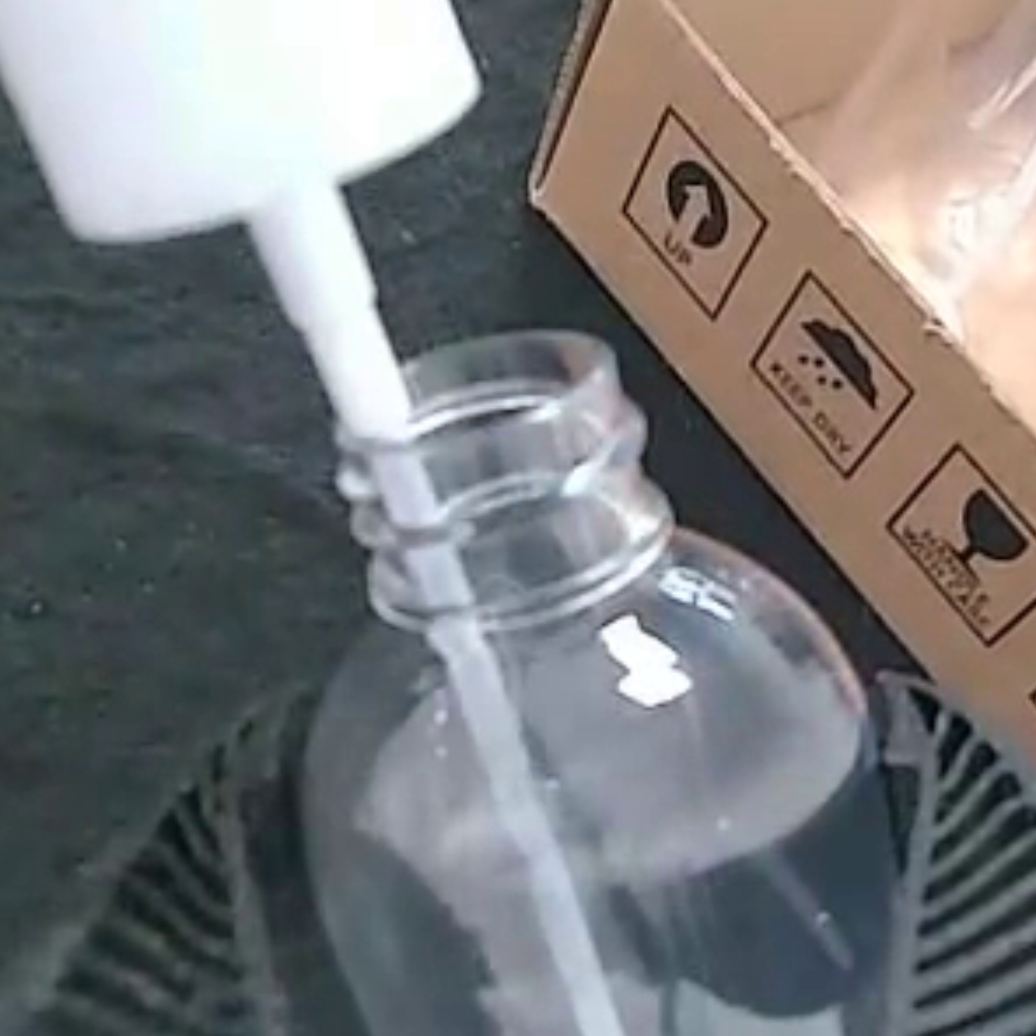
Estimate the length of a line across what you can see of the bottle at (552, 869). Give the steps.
True size ~ 4.4 cm
Edges: (320, 896), (890, 832)
Size in the image = sqrt((890 - 320)**2 + (896 - 832)**2) = 574 px
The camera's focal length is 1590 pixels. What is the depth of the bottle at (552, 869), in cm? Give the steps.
Distance from the camera = focal length * true size / size in the image = 1590 * 4.4 / 574 = 12.2 cm
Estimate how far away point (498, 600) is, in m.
0.113
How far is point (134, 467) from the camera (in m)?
0.215
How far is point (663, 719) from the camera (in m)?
0.117
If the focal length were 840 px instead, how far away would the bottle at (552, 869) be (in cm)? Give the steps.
Distance from the camera = focal length * true size / size in the image = 840 * 4.4 / 574 = 6.4 cm
